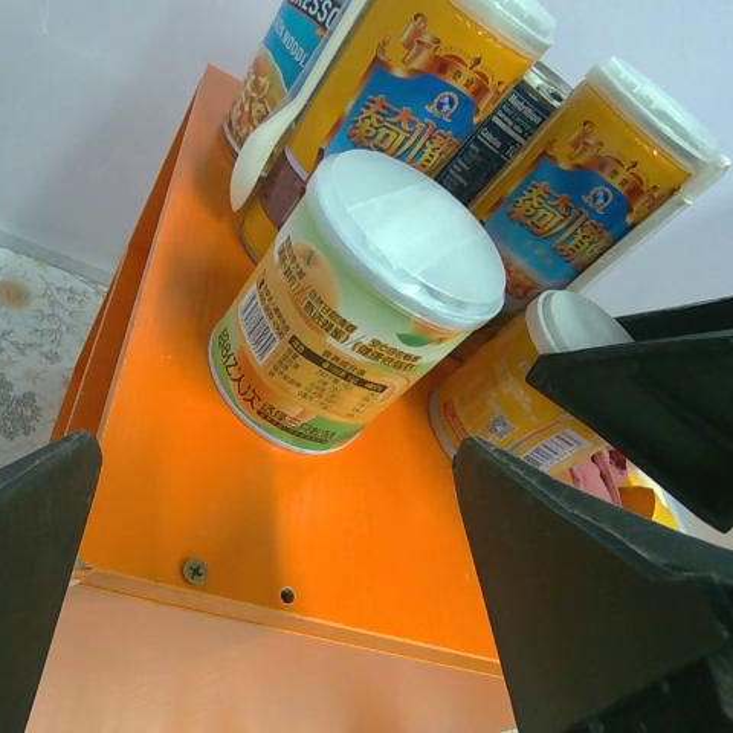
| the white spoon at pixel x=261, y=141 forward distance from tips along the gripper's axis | 6.4 inches. |
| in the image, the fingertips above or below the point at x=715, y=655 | Above. |
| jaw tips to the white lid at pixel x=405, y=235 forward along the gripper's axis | 2.6 inches. |
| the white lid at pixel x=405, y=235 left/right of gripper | Right. |
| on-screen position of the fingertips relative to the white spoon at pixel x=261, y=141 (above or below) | Below. |
